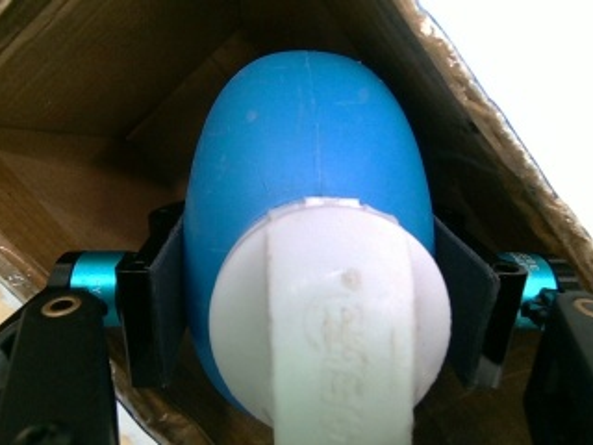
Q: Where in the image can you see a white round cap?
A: (328, 306)
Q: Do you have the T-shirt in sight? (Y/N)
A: N
